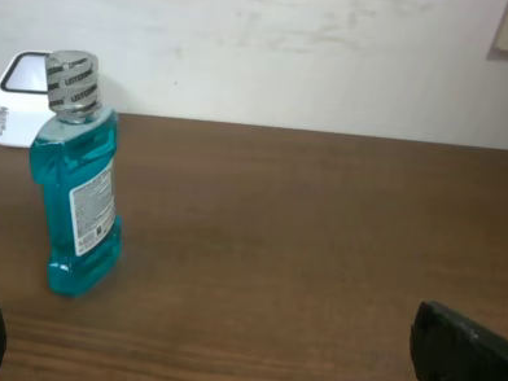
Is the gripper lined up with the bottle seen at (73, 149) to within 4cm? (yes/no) no
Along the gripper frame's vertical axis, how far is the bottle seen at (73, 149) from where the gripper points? 2.8cm down
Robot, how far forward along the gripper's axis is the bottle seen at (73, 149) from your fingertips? 17.1cm
